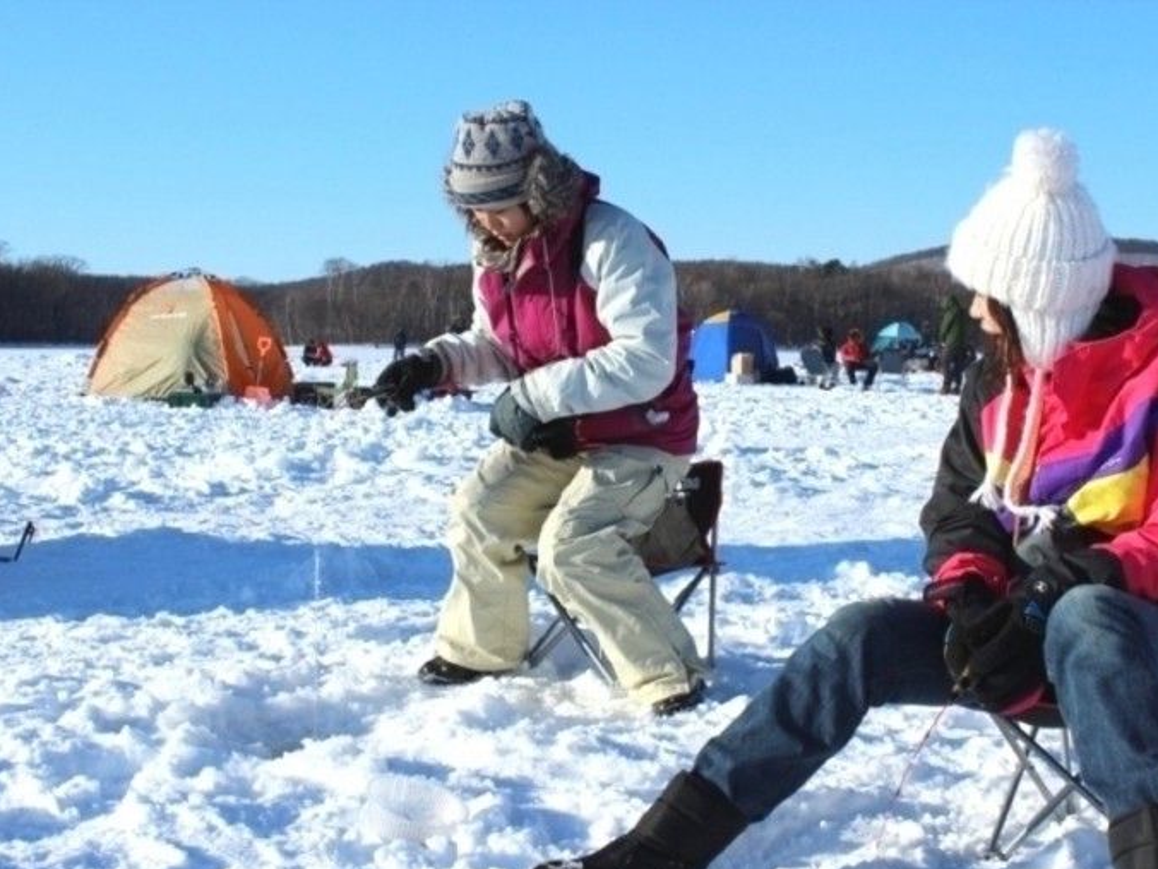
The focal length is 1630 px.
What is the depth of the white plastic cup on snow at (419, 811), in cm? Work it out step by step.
Edges: (362, 805), (466, 814)
Actual span ~ 21.6 cm
Span in the image = sqrt((466 - 362)**2 + (814 - 805)**2) = 104 px
Depth = focal length * actual span / span in the image = 1630 * 21.6 / 104 = 338.5 cm
